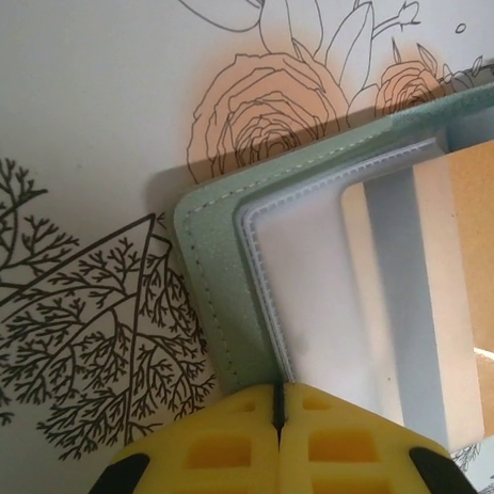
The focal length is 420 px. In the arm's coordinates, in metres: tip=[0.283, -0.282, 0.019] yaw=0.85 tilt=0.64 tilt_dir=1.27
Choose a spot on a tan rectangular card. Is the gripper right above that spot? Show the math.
Tan rectangular card: pixel (491, 263)
Spot straight below the gripper: (266, 393)
Error right in the picture ≈ 0.057 m
Error up in the picture ≈ 0.027 m
Picture right, in the arm's axes = (cos(yaw), sin(yaw)) = (cos(0.85), sin(0.85)) = (0.660, 0.751)
Picture up, in the arm's axes = (-sin(yaw), cos(yaw)) = (-0.751, 0.660)
Move = error right * picture right + error up * picture up = 0.057 * (0.660, 0.751) + 0.027 * (-0.751, 0.660) = (0.017, 0.061) m
Target = tip + move = (0.283, -0.282) + (0.017, 0.061) = (0.300, -0.221) m
Distance to move = sqrt(0.017^2 + 0.061^2) = 0.063 m
Lined up (within 0.02 m)? 0.063 >= 0.02, so no
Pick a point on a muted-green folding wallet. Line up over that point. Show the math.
Muted-green folding wallet: pixel (205, 263)
Spot straight below the gripper: (266, 393)
Error right in the picture ≈ -0.015 m
Error up in the picture ≈ 0.035 m
Picture right, in the arm's axes = (cos(yaw), sin(yaw)) = (cos(0.85), sin(0.85)) = (0.660, 0.751)
Picture up, in the arm's axes = (-sin(yaw), cos(yaw)) = (-0.751, 0.660)
Move = error right * picture right + error up * picture up = -0.015 * (0.660, 0.751) + 0.035 * (-0.751, 0.660) = (-0.036, 0.012) m
Target = tip + move = (0.283, -0.282) + (-0.036, 0.012) = (0.247, -0.270) m
Distance to move = sqrt((-0.036)^2 + 0.012^2) = 0.038 m
Already lined up (within 0.02 m)? 0.038 >= 0.02, so no
